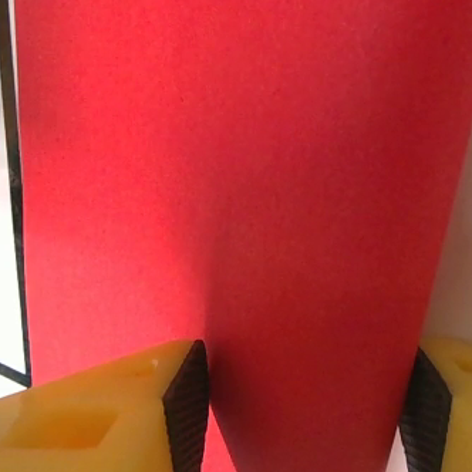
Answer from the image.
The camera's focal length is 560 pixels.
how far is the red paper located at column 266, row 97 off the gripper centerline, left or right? Left 0.6 centimeters
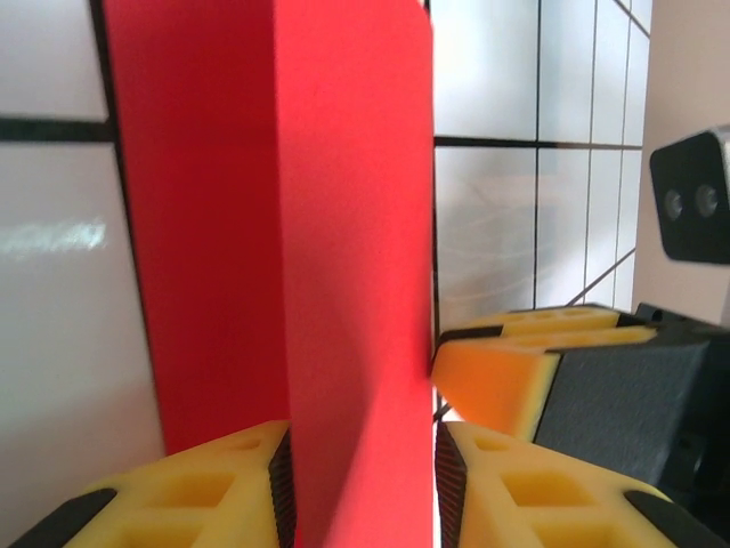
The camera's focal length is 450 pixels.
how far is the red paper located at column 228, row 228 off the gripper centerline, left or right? Left 2.6 centimeters
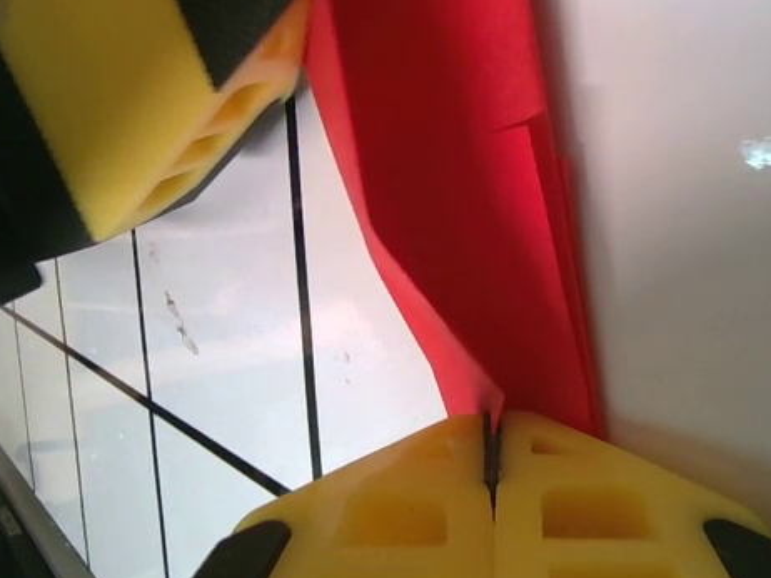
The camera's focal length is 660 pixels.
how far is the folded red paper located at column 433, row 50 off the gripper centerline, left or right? Left 0.9 centimeters
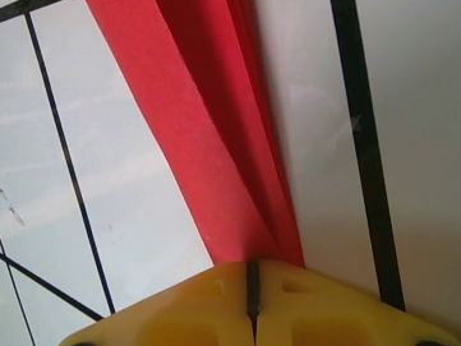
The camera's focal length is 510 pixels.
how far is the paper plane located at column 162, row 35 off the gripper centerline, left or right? Left 1.5 centimeters
